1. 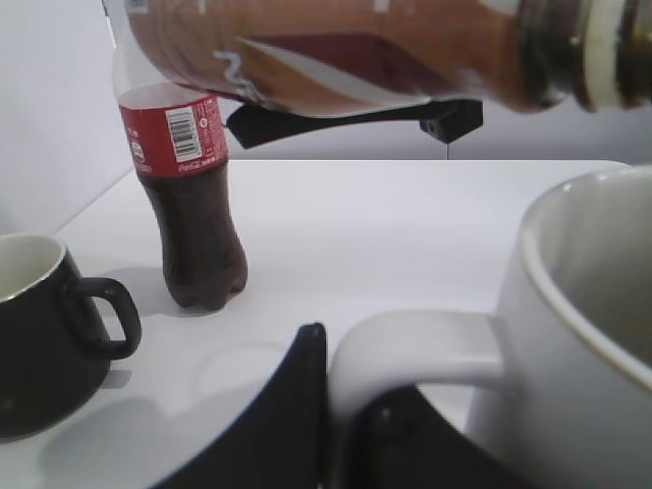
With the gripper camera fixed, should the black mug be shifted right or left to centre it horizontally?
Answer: Right
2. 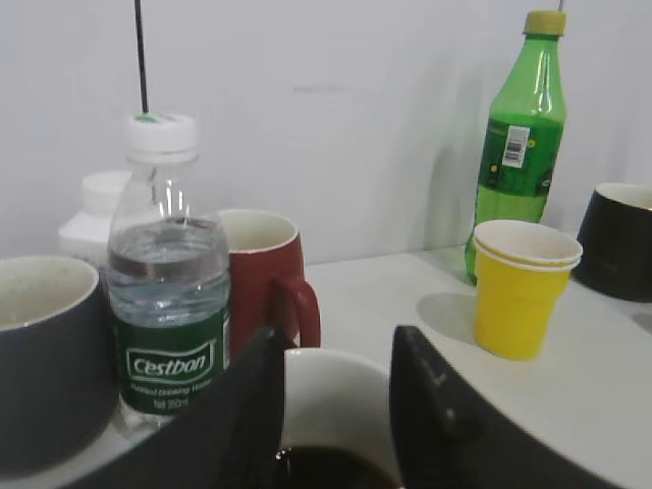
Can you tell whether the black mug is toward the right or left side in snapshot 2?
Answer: Right
